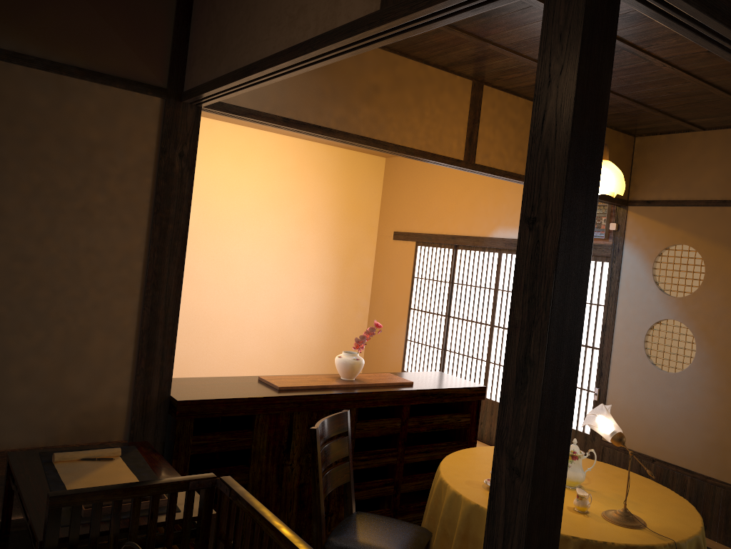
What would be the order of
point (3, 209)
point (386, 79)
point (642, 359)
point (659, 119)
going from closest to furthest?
1. point (3, 209)
2. point (386, 79)
3. point (659, 119)
4. point (642, 359)

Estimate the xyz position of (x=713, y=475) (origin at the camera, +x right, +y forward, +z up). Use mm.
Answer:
(2556, 4647, -1610)

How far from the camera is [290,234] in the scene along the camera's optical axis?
755cm

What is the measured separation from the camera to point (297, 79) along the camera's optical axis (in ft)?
11.5

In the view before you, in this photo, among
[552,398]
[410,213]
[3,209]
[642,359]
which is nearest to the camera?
[552,398]

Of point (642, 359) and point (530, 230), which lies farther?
point (642, 359)

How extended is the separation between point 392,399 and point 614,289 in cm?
255

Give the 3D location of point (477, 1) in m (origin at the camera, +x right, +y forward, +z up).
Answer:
(0.27, 1.55, 0.62)

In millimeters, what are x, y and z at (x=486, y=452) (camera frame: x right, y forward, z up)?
(723, 3780, -1173)

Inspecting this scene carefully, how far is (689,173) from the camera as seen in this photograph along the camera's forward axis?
4986mm

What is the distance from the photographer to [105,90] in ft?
9.67

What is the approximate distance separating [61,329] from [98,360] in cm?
23

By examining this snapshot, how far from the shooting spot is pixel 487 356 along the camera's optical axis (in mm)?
6602

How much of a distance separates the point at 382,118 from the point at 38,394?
2.38 meters

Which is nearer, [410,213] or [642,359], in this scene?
[642,359]

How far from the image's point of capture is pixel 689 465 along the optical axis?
4797mm

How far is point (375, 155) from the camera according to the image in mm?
8177

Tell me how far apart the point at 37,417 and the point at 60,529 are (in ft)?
3.04

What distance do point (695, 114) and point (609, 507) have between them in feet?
9.51

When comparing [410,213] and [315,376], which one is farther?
[410,213]

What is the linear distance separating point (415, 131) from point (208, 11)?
5.04 feet

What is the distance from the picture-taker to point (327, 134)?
3.64 m

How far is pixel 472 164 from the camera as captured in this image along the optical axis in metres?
4.32
